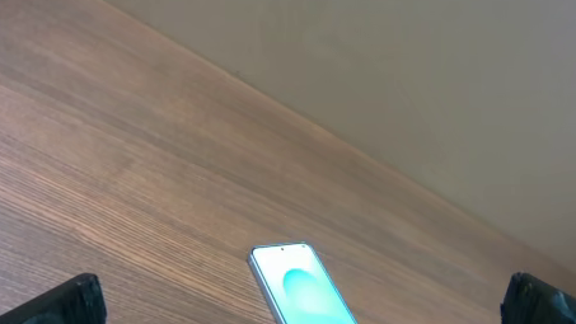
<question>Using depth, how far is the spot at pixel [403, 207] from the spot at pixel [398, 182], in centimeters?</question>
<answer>Roughly 7.1 centimeters.</answer>
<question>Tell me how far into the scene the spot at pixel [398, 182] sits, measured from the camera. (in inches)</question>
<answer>That's 25.1 inches.</answer>
